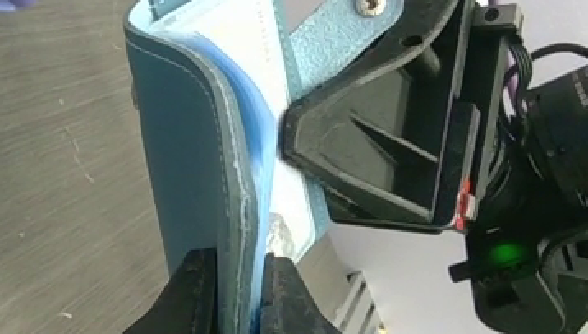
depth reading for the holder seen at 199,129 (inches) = 5
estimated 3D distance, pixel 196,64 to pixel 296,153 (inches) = 3
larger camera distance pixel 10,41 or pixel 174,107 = pixel 10,41
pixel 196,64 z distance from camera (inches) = 5
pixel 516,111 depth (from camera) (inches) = 13
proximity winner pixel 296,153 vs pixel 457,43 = pixel 296,153
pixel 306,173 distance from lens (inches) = 9
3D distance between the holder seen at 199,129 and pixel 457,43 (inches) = 7
